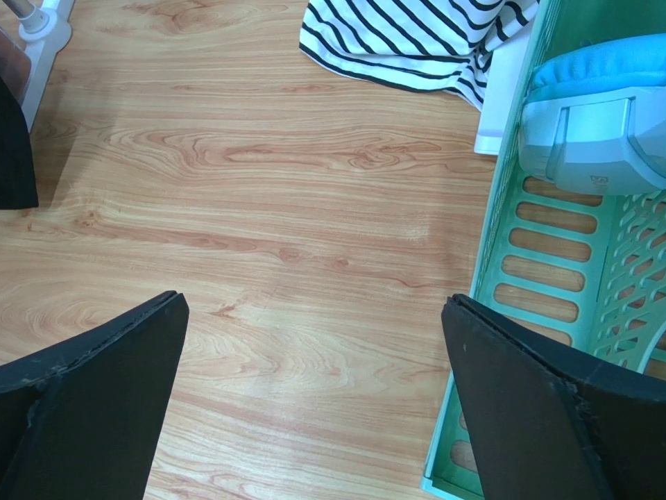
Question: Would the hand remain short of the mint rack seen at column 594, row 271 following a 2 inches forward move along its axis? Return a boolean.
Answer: true

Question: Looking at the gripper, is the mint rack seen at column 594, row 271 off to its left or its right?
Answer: Right, as far as I can tell.

